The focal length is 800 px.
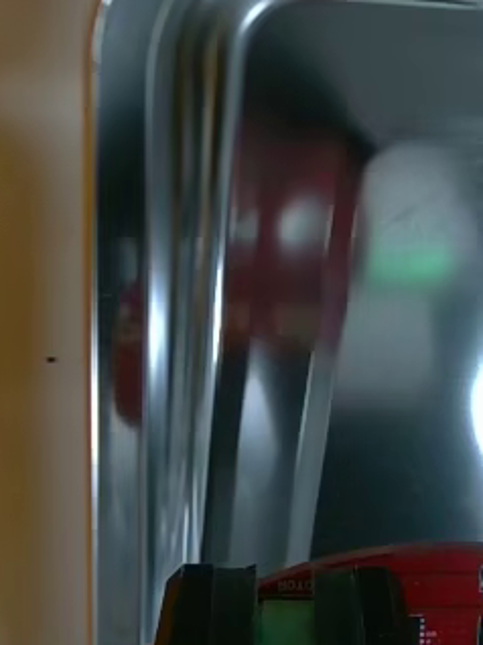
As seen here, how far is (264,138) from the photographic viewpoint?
167mm

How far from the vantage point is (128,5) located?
122mm

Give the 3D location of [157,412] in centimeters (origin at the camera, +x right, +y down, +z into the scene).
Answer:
(-1.8, 1.9, 17.9)

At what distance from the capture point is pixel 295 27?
0.509 ft

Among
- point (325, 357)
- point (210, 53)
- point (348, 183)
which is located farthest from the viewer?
point (325, 357)

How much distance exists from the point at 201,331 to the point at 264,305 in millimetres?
16

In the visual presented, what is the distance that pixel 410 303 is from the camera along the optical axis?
0.19 metres

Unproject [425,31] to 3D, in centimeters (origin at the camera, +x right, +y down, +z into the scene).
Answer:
(3.8, -6.0, 15.8)

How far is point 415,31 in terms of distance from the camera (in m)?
0.16

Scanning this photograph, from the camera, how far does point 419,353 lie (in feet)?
0.66

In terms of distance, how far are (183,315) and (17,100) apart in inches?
2.21

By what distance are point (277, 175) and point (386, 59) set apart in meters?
0.03

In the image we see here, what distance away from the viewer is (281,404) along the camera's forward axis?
204 millimetres

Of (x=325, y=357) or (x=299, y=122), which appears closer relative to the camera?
(x=299, y=122)

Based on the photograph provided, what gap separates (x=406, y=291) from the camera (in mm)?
191

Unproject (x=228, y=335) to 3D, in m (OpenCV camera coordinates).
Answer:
(-0.003, 0.003, 0.191)

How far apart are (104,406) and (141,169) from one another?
50mm

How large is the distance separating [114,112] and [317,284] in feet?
0.24

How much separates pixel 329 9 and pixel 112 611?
14.5cm

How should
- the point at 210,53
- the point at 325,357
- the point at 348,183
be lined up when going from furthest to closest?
the point at 325,357 > the point at 348,183 > the point at 210,53

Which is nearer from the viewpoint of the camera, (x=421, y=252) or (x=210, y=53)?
(x=210, y=53)

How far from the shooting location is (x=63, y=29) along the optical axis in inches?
6.03

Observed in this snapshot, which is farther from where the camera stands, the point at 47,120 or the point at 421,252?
the point at 421,252
